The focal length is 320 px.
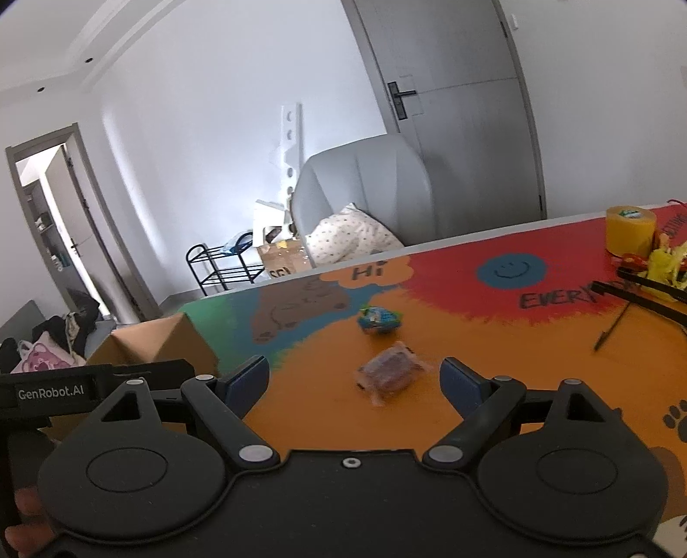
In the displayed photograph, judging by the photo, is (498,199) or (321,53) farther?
(498,199)

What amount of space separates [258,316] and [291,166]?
1.568 metres

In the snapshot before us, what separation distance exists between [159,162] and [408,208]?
6.987 feet

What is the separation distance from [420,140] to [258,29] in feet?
4.076

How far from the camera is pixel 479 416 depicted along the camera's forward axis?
6.9 centimetres

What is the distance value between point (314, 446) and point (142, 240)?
2.965m

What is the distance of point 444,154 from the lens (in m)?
1.721

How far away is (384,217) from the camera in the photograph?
3.454 feet

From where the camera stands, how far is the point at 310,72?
1.626 m

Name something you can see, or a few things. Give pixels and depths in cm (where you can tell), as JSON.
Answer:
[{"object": "blue-green packet", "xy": [380, 319], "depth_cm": 34.3}, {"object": "clear-wrapped brownish snack", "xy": [392, 371]}, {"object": "pen", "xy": [608, 332], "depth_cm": 22.6}, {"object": "yellow tape roll", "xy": [630, 229]}]

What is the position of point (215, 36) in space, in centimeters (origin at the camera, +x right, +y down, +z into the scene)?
(-86.1, -160.3, 157.0)

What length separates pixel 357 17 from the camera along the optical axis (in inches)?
54.89

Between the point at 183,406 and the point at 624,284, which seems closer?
the point at 183,406

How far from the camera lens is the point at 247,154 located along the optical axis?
196.8 cm

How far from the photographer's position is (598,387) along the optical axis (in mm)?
191

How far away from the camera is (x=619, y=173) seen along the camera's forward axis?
749 mm

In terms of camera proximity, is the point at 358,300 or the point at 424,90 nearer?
the point at 358,300

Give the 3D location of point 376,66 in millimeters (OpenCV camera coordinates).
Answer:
(174, -1196, 1538)
